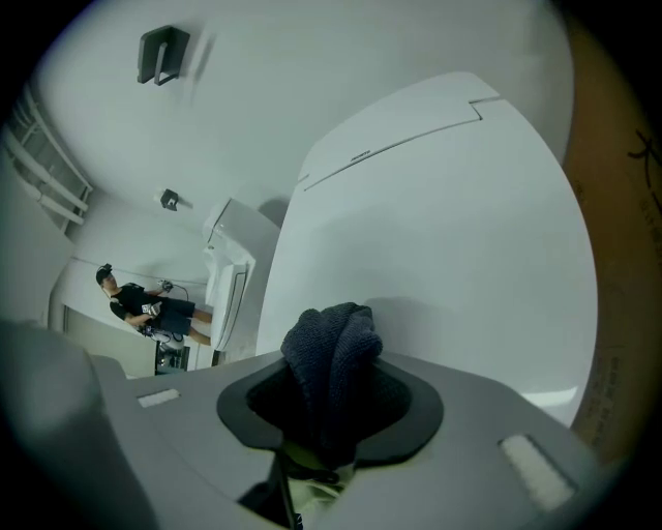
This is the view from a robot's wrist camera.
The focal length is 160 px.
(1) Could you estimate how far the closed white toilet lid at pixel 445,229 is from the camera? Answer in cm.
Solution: 10.5
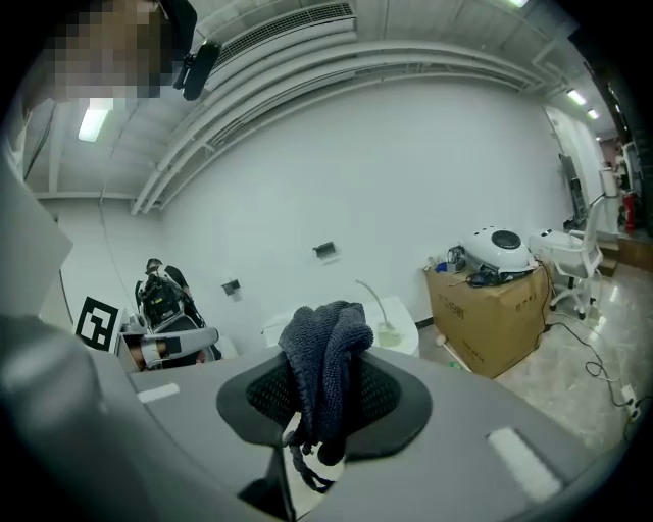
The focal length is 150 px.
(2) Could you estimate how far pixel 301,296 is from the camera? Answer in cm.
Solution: 152.4
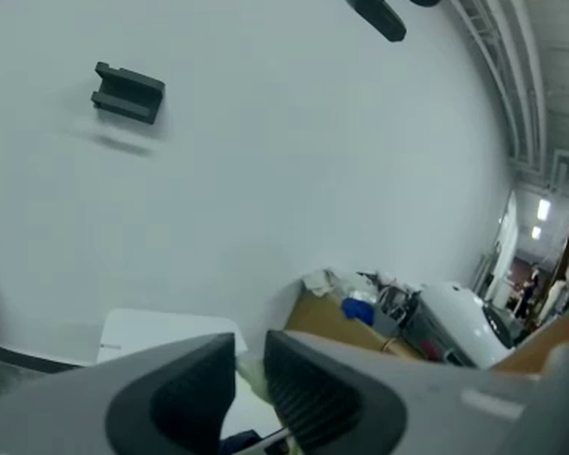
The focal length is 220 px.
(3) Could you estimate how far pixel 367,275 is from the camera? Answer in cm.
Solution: 111.1
